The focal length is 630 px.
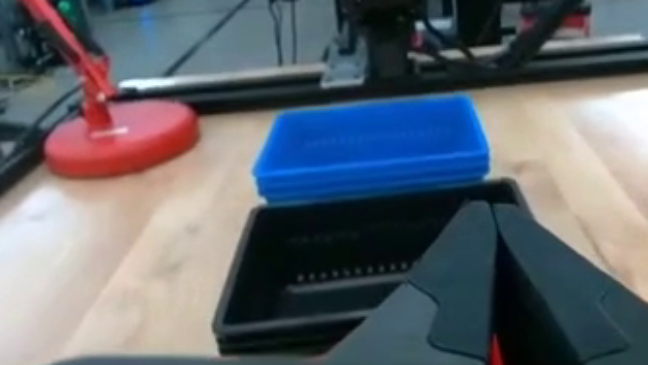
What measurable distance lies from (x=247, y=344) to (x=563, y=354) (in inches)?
9.30

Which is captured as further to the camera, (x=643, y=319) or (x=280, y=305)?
(x=280, y=305)

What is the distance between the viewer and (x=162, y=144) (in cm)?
63.9

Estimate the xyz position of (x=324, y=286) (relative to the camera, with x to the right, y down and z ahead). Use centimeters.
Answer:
(0.2, 6.1, 38.4)

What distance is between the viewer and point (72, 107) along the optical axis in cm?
74.1

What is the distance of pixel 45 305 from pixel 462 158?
288 mm

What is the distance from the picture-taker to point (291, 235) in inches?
14.90

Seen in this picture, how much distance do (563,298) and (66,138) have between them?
26.10 inches

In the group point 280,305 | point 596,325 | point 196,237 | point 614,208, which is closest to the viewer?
point 596,325

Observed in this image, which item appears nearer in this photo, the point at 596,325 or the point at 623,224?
the point at 596,325

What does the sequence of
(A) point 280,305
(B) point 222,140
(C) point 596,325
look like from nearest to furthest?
1. (C) point 596,325
2. (A) point 280,305
3. (B) point 222,140

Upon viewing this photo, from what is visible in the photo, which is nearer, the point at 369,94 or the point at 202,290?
the point at 202,290

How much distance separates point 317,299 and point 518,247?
0.992 ft

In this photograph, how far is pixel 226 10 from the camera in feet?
15.01

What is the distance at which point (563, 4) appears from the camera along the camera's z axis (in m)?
0.67

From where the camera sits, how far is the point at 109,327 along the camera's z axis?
41.7 centimetres

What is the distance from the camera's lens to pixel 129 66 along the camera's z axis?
155.44 inches

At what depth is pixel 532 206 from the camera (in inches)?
18.02

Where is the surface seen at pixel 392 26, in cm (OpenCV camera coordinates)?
(7.9, -17.8, 70.3)

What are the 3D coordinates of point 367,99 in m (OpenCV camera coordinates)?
(0.052, -0.095, 0.723)

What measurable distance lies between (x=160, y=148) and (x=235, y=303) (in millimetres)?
358

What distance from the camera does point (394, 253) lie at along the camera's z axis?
1.236 ft

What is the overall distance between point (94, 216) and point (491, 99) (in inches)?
15.96
